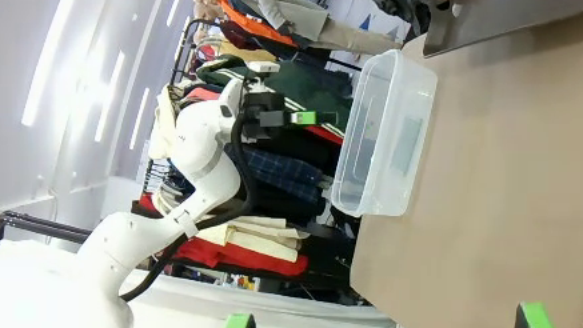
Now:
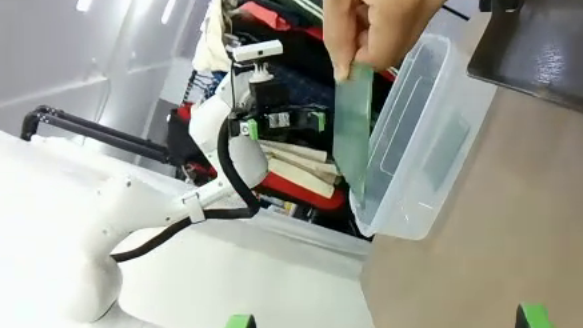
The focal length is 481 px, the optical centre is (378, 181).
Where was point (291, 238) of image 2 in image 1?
[265, 309]
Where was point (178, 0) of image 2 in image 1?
[108, 117]
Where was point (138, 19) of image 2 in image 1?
[75, 136]
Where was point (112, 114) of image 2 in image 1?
hidden
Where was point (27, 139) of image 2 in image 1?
out of view
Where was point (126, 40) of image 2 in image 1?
[66, 158]
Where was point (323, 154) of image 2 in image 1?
[282, 220]
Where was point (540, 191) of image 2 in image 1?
[489, 129]
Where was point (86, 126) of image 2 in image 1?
[52, 226]
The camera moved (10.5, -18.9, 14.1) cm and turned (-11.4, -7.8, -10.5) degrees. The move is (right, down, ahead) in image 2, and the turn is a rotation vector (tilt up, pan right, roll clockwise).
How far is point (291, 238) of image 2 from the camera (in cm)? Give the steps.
In image 1: (265, 309)
Lens distortion: too large to triangulate
Depth ≈ 213.4 cm
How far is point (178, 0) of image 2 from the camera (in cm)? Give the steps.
In image 1: (108, 117)
Lens distortion: too large to triangulate
Depth ≈ 528.8 cm
